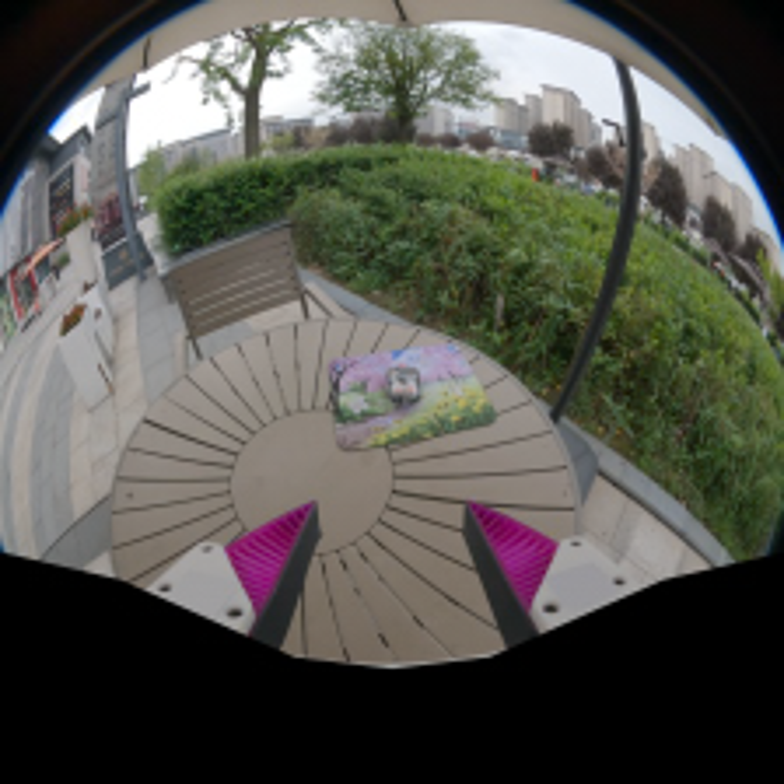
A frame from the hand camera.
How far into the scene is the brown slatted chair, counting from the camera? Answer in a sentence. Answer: The estimated depth of the brown slatted chair from the camera is 1007 mm.
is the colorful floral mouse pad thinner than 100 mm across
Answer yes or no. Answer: no
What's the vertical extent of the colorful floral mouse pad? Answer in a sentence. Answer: The colorful floral mouse pad rises 22 mm from the table.
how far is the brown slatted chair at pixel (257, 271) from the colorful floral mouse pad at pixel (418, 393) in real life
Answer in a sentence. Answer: The Euclidean distance from the colorful floral mouse pad at pixel (418, 393) to the brown slatted chair at pixel (257, 271) measures 857 mm.
